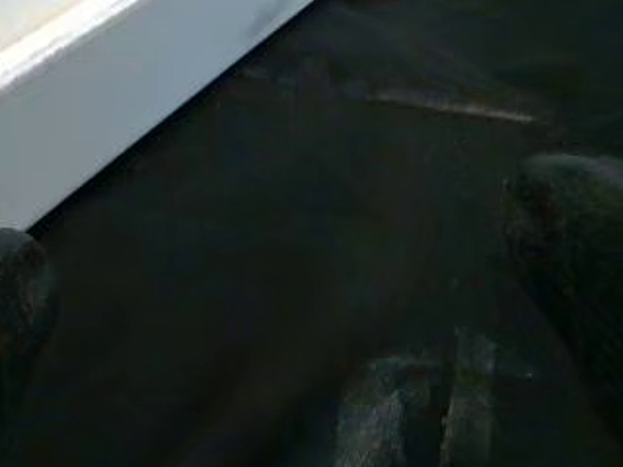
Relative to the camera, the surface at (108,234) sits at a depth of 149 mm.
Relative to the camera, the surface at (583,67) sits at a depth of 196 mm.
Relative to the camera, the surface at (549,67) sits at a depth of 196 mm.
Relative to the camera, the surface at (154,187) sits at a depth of 159 mm.
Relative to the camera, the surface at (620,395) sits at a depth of 85 mm.
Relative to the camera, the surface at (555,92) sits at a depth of 189 mm.
